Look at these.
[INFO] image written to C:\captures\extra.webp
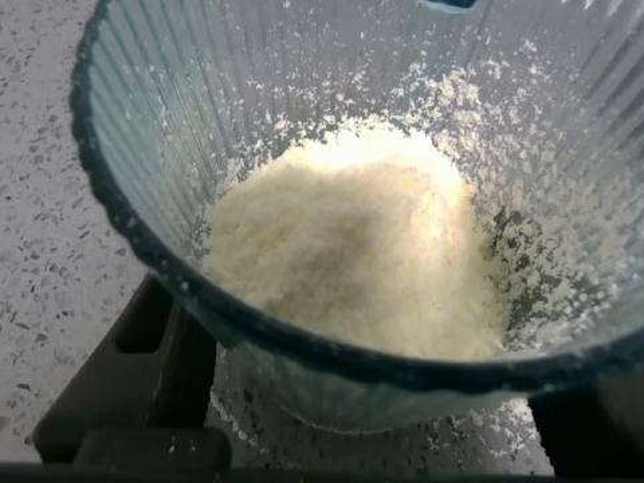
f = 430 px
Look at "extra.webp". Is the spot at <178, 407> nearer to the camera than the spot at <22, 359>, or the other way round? The spot at <178, 407>.
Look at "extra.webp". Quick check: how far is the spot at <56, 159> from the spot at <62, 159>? 2 millimeters.
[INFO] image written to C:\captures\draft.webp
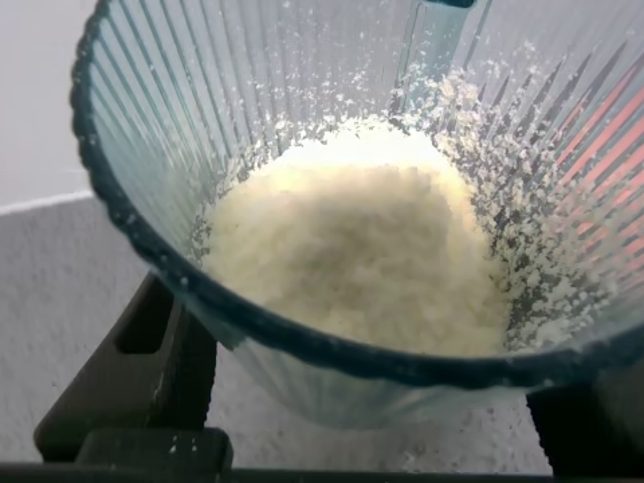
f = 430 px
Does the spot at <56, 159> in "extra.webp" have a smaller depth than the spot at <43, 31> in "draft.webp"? Yes.
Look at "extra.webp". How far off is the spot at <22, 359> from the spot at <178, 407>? 92 millimeters.
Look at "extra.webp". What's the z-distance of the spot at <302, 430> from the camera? 130 millimeters.
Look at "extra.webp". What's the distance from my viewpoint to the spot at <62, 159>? 178 millimeters.
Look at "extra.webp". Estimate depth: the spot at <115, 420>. 66 millimeters.
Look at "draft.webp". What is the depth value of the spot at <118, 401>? 69 millimeters.
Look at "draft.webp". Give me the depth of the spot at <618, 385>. 74 millimeters.
